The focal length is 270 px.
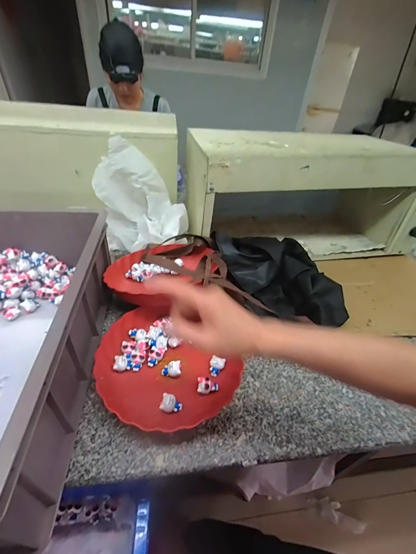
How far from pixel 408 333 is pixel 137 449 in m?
0.587

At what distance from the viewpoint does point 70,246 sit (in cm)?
59.0

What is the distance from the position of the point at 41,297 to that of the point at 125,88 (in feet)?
3.296

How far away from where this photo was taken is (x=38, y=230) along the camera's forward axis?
1.873ft

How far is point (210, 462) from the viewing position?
38.0cm

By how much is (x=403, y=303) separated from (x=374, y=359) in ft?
1.552

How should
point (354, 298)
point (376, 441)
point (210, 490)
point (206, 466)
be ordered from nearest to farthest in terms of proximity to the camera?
1. point (206, 466)
2. point (376, 441)
3. point (354, 298)
4. point (210, 490)

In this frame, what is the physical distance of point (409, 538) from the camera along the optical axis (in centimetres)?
87.5

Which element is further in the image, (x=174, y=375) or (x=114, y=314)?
(x=114, y=314)

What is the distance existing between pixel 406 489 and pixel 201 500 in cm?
71.9

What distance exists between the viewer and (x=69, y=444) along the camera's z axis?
37.9 centimetres

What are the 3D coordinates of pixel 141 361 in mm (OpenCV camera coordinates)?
(-120, 153, 479)

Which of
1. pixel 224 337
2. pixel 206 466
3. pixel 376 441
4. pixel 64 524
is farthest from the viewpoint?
pixel 64 524

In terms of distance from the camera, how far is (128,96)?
115.8 centimetres

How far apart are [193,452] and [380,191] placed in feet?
2.548

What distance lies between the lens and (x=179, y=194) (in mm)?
1126

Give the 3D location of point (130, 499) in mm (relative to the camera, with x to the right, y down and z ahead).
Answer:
(-149, 426, 509)

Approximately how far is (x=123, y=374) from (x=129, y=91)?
1185 mm

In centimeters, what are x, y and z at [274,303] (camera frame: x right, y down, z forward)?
(14.5, 5.8, 57.7)

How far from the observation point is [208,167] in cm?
54.9

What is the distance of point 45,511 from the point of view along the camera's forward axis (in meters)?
0.319

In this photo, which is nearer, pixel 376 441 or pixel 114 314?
pixel 376 441
